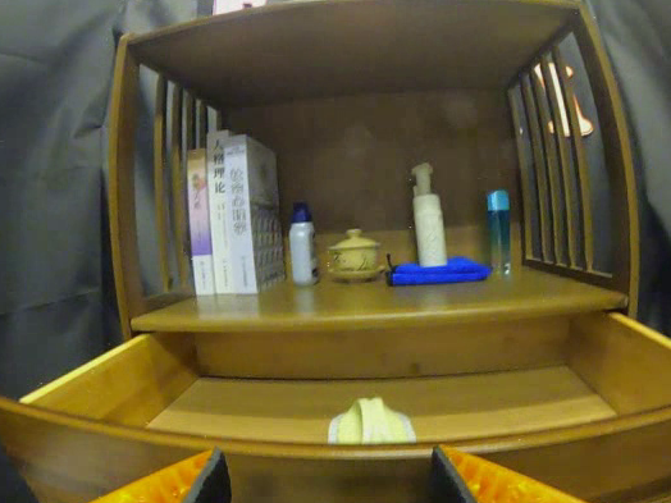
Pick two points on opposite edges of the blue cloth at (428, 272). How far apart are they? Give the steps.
Actual size ~ 13.9 cm
Edges: (388, 275), (489, 268)
Size in the image = sqrt((489 - 388)**2 + (275 - 268)**2) = 101 px
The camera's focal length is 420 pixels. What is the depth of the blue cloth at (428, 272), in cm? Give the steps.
Distance from the camera = focal length * actual size / size in the image = 420 * 13.9 / 101 = 57.8 cm
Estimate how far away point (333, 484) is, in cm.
16.3
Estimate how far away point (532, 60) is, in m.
0.477
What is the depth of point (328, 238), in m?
0.729
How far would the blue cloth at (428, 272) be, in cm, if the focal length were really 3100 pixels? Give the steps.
Distance from the camera = focal length * actual size / size in the image = 3100 * 13.9 / 101 = 426.6 cm
